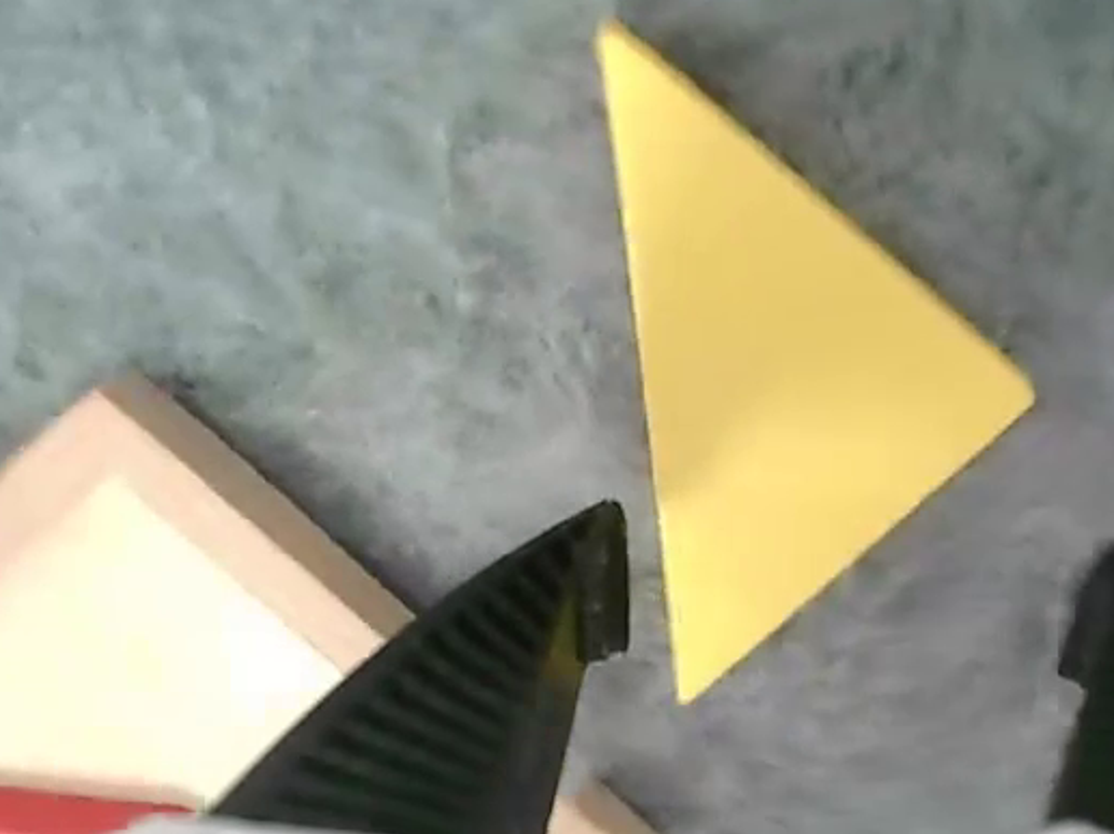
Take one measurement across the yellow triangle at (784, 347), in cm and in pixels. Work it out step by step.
Physical size ≈ 4.2 cm
Endpoints: (640, 365), (971, 324)
Apparent size = √((971 − 640)² + (365 − 324)²) = 334 px
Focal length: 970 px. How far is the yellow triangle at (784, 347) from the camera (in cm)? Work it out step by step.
Distance = focal length × physical size / apparent size = 970 × 4.2 / 334 = 12.2 cm
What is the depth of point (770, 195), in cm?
11.5
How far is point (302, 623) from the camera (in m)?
0.141
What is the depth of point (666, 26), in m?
0.112
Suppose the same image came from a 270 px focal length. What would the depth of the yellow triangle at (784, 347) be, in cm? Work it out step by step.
Distance = focal length × physical size / apparent size = 270 × 4.2 / 334 = 3.4 cm
